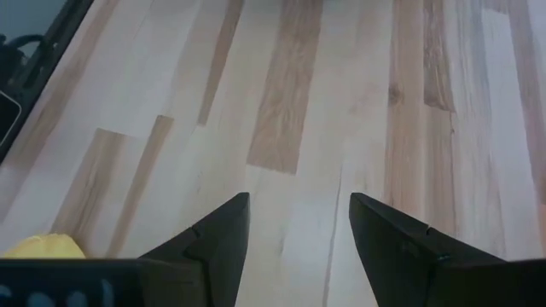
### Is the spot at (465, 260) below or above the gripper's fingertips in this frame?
below

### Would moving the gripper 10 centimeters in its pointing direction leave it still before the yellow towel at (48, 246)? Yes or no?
no

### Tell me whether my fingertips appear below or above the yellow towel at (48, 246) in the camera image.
above

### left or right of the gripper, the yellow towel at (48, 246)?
left

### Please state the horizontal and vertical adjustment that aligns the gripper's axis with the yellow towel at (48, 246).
left by 17.1 centimeters, down by 7.3 centimeters

